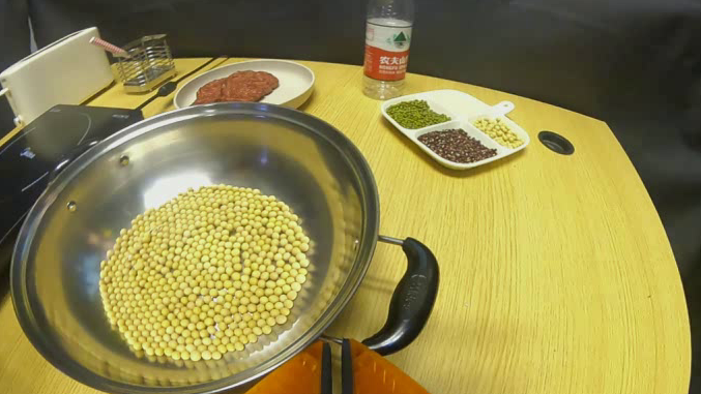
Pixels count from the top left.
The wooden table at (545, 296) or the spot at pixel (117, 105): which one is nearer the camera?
The wooden table at (545, 296).
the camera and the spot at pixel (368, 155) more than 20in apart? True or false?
False.
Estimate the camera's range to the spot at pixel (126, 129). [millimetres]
Approximately 250mm.
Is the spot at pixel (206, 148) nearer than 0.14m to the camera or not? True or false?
False.
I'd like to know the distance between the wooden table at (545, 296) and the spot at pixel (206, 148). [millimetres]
Approximately 331mm.
